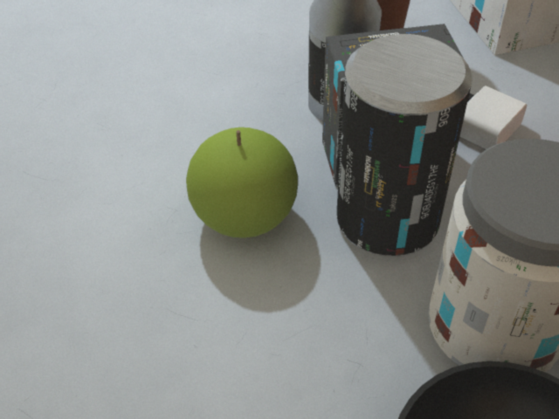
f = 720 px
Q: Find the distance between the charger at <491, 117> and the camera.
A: 501 millimeters
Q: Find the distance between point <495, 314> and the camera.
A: 343 millimeters
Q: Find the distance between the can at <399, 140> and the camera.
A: 372 millimeters
